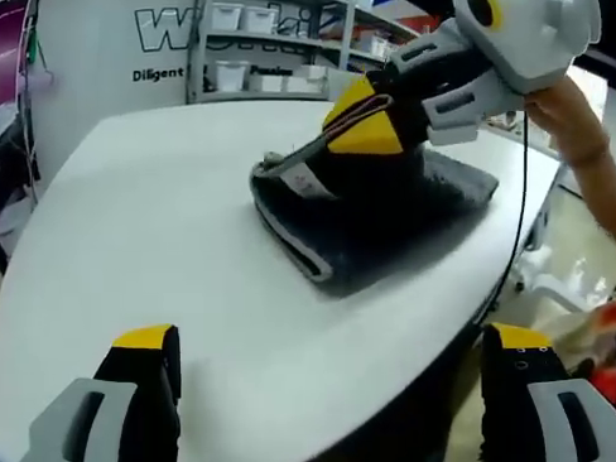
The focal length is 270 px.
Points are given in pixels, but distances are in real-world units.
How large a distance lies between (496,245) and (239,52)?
294.9cm

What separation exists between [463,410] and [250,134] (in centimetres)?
62.7

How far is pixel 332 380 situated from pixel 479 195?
0.317 m

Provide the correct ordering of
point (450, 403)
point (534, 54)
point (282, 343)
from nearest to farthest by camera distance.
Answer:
point (534, 54)
point (282, 343)
point (450, 403)

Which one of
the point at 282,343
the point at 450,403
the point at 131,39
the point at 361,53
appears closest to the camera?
the point at 282,343

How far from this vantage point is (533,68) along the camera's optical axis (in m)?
0.081

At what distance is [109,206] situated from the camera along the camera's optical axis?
0.247 meters

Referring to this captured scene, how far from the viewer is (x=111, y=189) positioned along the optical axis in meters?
0.280

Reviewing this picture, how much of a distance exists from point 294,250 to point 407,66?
157 millimetres

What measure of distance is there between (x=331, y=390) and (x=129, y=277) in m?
0.161

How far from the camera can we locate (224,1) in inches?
73.07

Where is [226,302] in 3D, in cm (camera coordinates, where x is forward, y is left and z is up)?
(16.7, 5.4, -4.7)

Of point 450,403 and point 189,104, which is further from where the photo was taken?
point 189,104

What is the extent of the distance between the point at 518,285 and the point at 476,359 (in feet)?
4.693

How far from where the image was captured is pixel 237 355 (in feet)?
0.442

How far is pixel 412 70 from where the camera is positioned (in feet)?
0.465

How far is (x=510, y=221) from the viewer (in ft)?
1.009

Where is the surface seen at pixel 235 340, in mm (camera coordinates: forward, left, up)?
(143, 43, -64)

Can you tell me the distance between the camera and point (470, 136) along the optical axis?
132 mm

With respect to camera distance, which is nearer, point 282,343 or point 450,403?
point 282,343

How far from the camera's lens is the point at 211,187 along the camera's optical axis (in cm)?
30.8

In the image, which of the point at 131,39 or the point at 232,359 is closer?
the point at 232,359

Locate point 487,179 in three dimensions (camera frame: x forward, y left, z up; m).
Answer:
(0.350, -0.284, 0.077)
